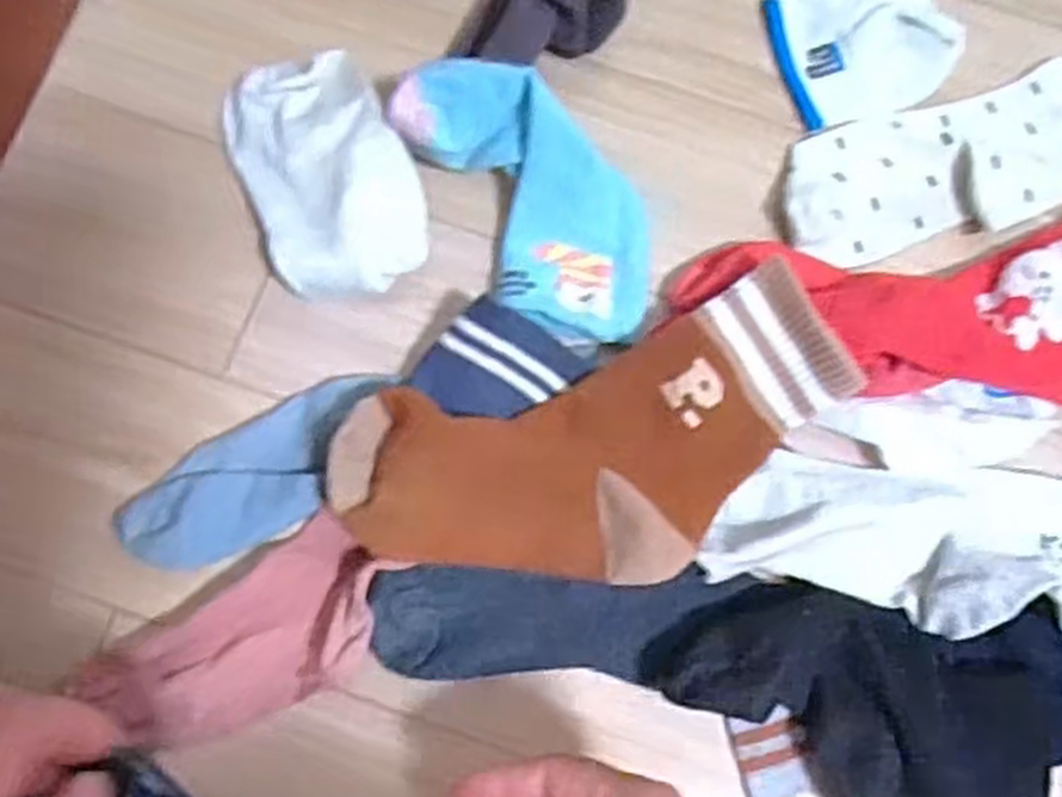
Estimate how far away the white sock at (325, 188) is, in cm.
50.2
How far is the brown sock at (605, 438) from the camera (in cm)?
46.1
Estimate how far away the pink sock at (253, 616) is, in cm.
44.3
